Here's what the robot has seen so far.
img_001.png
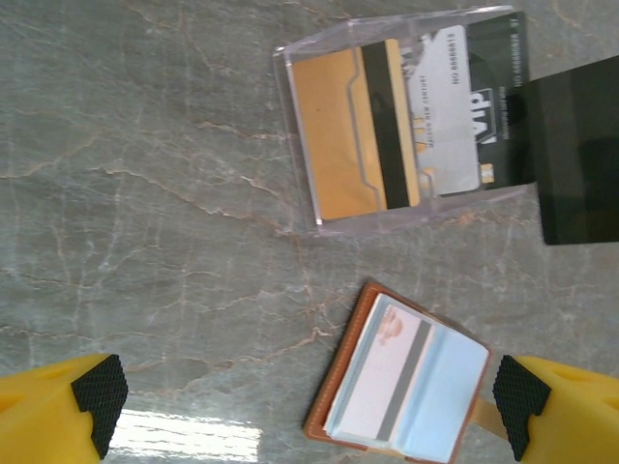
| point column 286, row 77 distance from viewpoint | 20.8 cm. |
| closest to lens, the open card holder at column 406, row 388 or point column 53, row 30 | Point column 53, row 30. |
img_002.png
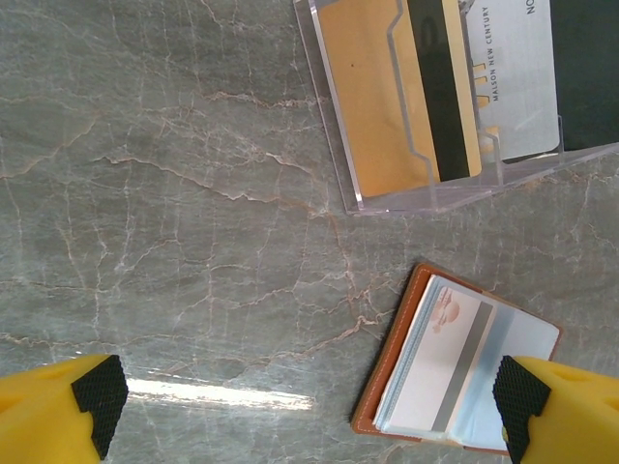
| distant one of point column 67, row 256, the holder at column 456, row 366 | The holder at column 456, row 366. |
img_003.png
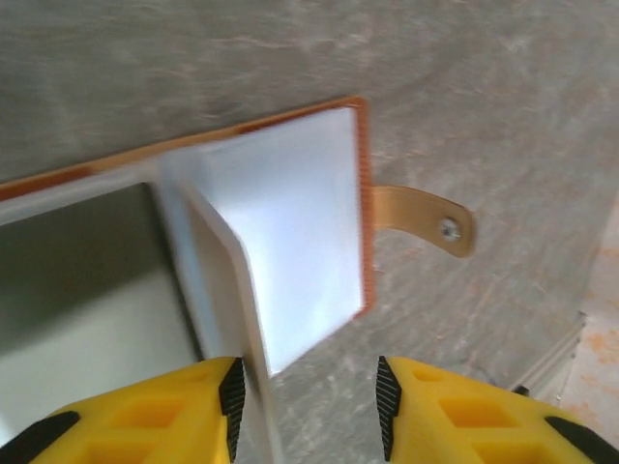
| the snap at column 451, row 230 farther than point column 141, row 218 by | 3.7 cm. |
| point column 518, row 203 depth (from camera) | 28.6 cm. |
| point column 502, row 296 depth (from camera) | 32.3 cm. |
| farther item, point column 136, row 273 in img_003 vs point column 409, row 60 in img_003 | Point column 409, row 60 in img_003. |
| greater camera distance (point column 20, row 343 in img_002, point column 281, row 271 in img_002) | Point column 281, row 271 in img_002. |
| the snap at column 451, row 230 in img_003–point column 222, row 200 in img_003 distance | 8.9 cm. |
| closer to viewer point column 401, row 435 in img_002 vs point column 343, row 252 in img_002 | Point column 343, row 252 in img_002. |
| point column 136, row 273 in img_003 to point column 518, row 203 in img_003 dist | 27.5 cm. |
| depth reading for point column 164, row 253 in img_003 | 12.0 cm. |
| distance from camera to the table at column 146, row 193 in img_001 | 17.8 cm. |
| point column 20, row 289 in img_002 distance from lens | 14.2 cm. |
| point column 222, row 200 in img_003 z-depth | 11.7 cm. |
